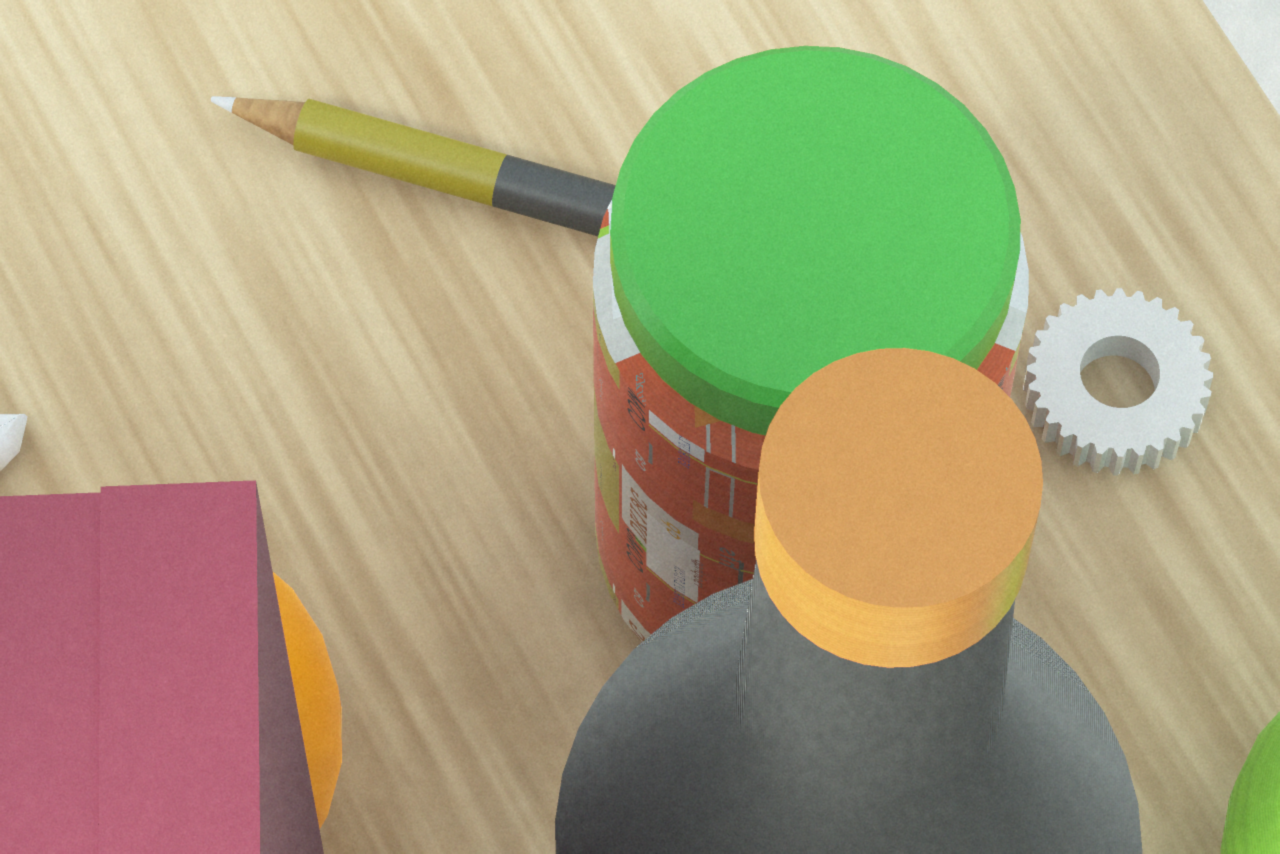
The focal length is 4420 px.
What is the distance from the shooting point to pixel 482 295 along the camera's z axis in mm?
810

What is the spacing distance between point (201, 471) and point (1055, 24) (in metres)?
0.18

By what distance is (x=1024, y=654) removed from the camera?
21.55 inches

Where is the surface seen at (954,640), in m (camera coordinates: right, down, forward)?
(0.034, 0.023, 0.472)

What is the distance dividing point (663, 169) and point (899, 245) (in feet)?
0.13

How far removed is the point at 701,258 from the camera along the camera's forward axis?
674 mm

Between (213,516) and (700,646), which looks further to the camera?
(700,646)

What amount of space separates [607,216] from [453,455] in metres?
0.11

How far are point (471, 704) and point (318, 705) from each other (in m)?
0.06

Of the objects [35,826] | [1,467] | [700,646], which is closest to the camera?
[35,826]

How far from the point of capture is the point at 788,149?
2.237ft

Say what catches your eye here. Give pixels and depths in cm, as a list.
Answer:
- gear (1137, 342): 79.9 cm
- jar (774, 286): 67.2 cm

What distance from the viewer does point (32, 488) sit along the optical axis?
794 millimetres

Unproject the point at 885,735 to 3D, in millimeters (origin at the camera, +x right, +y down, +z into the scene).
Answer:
(27, 35, 495)

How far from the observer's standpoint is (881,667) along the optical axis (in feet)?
1.57

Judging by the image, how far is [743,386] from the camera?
666 millimetres

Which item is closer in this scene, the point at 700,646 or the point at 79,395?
the point at 700,646

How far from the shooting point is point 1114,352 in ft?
2.64
